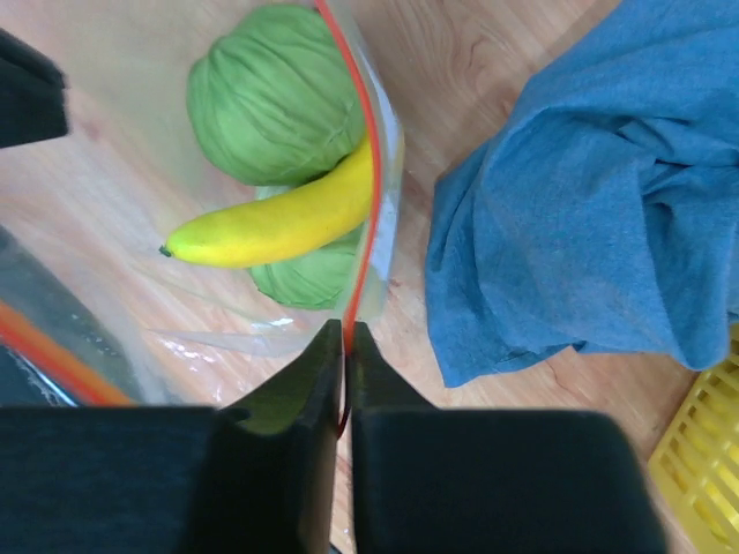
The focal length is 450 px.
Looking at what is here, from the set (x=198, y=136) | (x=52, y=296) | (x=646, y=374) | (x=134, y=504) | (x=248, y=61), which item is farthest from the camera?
(x=52, y=296)

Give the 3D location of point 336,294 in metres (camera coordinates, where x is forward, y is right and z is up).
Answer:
(0.283, -0.019, -0.013)

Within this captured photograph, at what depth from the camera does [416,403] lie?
80 mm

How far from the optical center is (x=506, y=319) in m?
0.31

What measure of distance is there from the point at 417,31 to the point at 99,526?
354 millimetres

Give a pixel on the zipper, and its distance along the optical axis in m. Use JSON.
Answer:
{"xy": [377, 169], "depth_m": 0.231}

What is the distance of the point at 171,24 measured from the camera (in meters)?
0.33

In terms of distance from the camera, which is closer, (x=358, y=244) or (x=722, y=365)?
(x=358, y=244)

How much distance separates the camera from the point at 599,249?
0.21 meters

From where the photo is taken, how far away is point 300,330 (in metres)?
0.37

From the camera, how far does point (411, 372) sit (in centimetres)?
37.0

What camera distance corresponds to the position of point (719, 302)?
0.20 m

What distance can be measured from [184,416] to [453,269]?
288 millimetres

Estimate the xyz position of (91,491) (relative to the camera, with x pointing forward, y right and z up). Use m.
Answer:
(0.030, -0.018, -0.015)

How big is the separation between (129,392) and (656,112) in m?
0.44

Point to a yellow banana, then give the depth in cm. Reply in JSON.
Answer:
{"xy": [271, 219], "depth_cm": 20.9}

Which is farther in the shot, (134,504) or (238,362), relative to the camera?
(238,362)

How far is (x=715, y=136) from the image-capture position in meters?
0.22

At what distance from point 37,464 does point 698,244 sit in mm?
254
